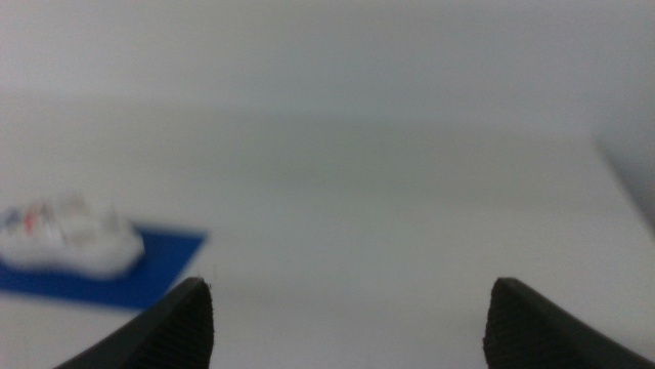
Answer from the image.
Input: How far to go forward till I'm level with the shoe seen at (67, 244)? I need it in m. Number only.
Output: 0.222
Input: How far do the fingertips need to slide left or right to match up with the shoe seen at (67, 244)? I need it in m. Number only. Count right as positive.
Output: -0.210
